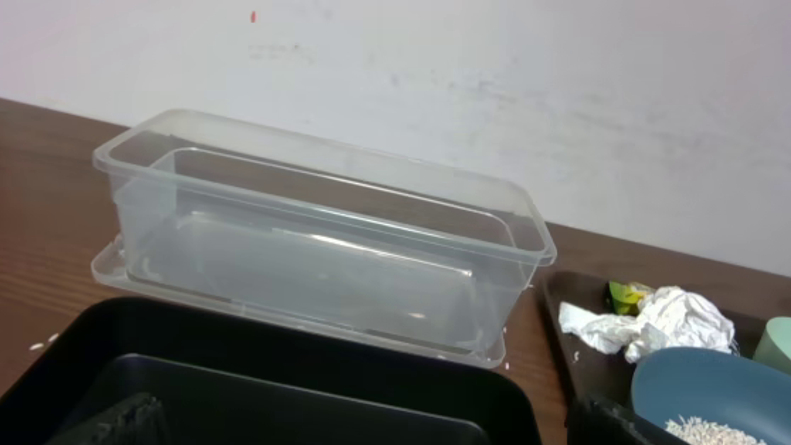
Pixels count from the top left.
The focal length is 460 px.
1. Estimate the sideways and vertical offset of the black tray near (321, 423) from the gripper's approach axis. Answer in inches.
left 1.1 inches, down 5.6 inches
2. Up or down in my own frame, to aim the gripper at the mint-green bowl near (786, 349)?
down
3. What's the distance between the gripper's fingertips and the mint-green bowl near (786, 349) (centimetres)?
approx. 43.4 centimetres
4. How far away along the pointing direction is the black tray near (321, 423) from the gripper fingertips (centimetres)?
approx. 13.6 centimetres
